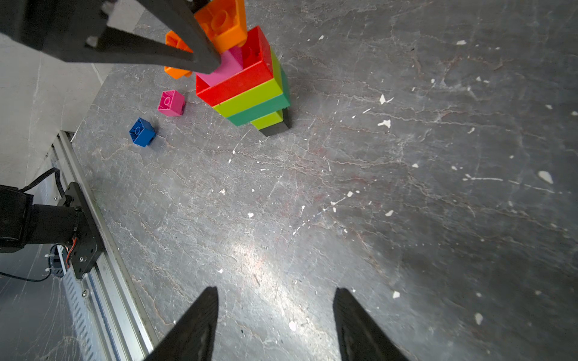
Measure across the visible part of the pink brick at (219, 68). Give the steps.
Physical size ≈ 3.5 cm
Opposite edges: (202, 79), (241, 55)
Size in the image = √((241 - 202)² + (79 - 55)²) = 46 px
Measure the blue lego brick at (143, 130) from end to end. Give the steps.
Physical size ≈ 4.0 cm
Opposite edges: (135, 143), (149, 122)
Size in the image = √((149 - 135)² + (143 - 122)²) = 25 px
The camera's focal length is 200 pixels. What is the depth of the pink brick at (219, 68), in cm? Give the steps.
Distance from the camera = focal length · physical size / size in the image = 200 · 3.5 / 46 = 15.2 cm
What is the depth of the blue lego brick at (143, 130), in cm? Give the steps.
Distance from the camera = focal length · physical size / size in the image = 200 · 4.0 / 25 = 32.0 cm
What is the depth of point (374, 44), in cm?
21.9
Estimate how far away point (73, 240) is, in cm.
37.1
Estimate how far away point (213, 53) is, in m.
0.13
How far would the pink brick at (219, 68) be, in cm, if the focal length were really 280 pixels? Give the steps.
Distance from the camera = focal length · physical size / size in the image = 280 · 3.5 / 46 = 21.3 cm
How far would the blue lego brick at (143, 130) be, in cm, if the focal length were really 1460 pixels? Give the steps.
Distance from the camera = focal length · physical size / size in the image = 1460 · 4.0 / 25 = 233.6 cm
